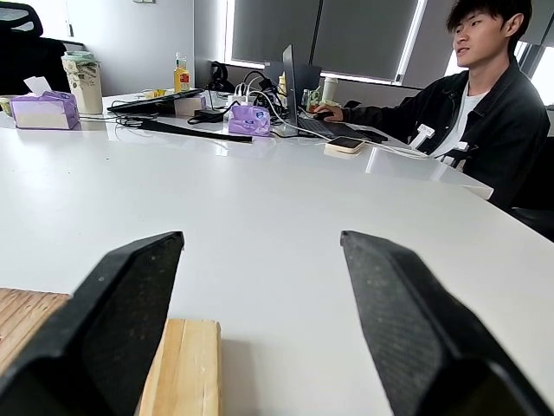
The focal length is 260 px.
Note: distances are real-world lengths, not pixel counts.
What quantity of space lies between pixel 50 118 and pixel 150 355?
65.6 cm

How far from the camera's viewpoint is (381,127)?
105.2 cm

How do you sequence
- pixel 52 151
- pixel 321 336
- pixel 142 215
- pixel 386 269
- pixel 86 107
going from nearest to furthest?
1. pixel 386 269
2. pixel 321 336
3. pixel 142 215
4. pixel 52 151
5. pixel 86 107

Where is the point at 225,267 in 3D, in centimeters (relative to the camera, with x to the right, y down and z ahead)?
(-4.0, 3.8, 22.7)

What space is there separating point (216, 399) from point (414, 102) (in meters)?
1.16

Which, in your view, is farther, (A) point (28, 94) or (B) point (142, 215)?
(A) point (28, 94)

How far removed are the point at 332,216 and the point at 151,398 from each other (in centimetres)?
27.0

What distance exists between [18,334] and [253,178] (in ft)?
1.10

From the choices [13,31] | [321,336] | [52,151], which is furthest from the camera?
[13,31]

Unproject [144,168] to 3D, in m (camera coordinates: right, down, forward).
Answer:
(-0.196, -0.085, 0.408)

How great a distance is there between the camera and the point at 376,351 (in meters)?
0.07

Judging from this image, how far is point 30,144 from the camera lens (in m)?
0.45

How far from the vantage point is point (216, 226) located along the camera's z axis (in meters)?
0.28

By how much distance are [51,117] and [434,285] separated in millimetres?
705

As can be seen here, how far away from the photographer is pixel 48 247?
0.729 feet

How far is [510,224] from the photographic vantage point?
369 millimetres

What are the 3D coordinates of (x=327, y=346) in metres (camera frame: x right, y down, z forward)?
(0.036, 0.079, 0.169)

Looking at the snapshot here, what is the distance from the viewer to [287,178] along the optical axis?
0.44 m

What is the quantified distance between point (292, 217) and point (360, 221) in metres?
0.09

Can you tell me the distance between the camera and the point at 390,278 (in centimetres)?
6.7

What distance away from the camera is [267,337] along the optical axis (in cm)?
16.9

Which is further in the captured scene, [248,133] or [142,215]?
[248,133]

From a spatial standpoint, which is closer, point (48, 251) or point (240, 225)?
point (48, 251)
